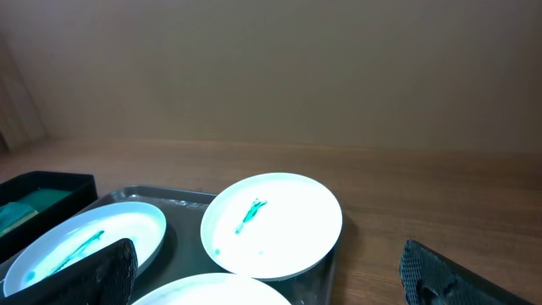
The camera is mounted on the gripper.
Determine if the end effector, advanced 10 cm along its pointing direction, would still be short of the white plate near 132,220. yes
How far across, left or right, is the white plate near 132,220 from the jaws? 21.2 cm left, approximately.
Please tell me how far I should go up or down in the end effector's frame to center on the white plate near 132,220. Move the gripper 20.1 cm down.
